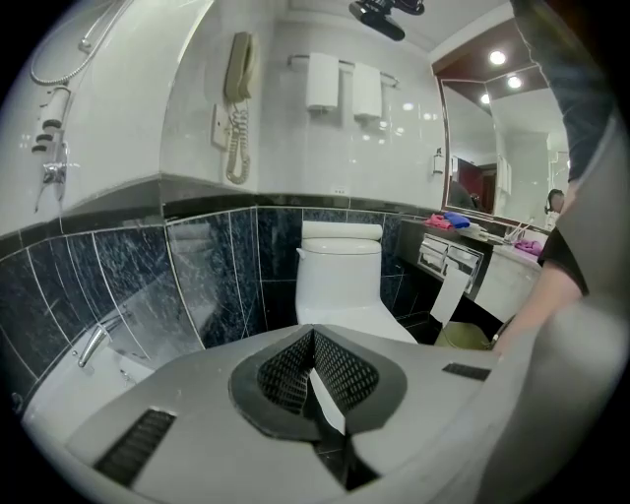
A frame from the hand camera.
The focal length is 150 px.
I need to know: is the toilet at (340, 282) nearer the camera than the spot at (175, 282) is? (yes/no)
no

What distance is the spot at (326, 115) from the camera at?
It's roughly 57.4 cm from the lens.

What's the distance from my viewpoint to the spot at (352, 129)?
I'd say 60.9 cm.

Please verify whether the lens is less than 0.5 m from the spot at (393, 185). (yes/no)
no

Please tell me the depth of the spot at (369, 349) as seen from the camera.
The depth is 6.7 cm.

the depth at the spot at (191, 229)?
I'd estimate 20.5 cm.

